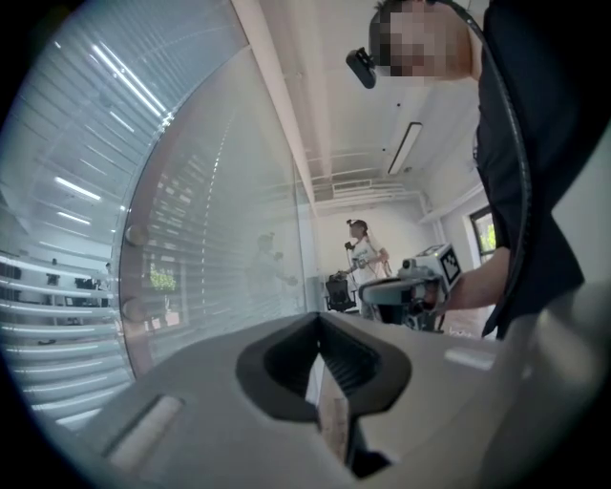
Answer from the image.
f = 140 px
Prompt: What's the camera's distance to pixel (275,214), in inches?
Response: 27.6 in

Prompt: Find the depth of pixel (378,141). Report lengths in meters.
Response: 2.146 m

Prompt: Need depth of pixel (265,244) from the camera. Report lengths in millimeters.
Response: 559 mm

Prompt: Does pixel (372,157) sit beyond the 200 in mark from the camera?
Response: No

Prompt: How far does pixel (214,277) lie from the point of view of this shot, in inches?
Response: 10.8 in

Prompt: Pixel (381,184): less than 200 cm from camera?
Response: No

